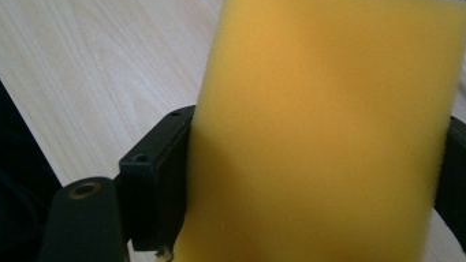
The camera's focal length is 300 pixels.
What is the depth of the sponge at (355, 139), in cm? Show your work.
Real size: about 6.8 cm
Edge pixels: (197, 107), (442, 157)
Size in pixels = sqrt((442 - 197)^2 + (157 - 107)^2) = 250 px
Depth = focal length * real size / size in pixels = 300 * 6.8 / 250 = 8.2 cm
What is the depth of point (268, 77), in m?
0.077
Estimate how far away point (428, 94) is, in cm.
7.6
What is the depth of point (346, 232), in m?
0.078
